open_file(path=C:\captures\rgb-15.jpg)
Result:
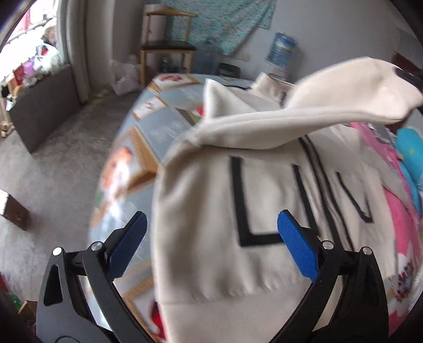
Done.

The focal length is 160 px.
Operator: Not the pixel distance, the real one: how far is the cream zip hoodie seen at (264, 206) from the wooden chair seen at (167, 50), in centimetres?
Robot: 120.1 centimeters
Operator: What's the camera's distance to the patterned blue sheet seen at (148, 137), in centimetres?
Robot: 22.3 centimeters
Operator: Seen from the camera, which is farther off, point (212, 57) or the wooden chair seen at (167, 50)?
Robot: point (212, 57)
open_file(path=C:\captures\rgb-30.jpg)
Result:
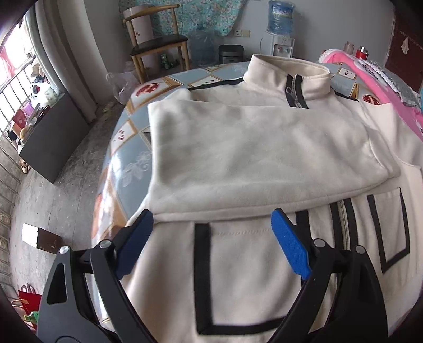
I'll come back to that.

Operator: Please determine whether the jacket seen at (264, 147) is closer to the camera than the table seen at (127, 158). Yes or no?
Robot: yes
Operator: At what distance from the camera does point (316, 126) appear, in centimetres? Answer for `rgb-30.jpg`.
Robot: 20.5 centimeters
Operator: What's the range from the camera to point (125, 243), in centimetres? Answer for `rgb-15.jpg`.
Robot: 7.5 centimeters
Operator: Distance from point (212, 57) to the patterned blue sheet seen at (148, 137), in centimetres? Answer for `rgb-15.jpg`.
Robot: 159.9 centimeters
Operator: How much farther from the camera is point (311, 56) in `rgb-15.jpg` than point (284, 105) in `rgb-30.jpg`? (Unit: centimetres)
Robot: 113.0 centimeters
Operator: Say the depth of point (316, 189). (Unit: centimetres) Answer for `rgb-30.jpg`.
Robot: 15.3 centimeters
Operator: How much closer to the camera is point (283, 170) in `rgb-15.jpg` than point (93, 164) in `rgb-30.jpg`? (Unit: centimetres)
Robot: 61.6 centimeters
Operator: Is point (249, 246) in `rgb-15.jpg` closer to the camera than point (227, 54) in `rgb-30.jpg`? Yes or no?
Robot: yes
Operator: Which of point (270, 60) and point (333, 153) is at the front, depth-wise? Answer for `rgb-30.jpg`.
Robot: point (333, 153)
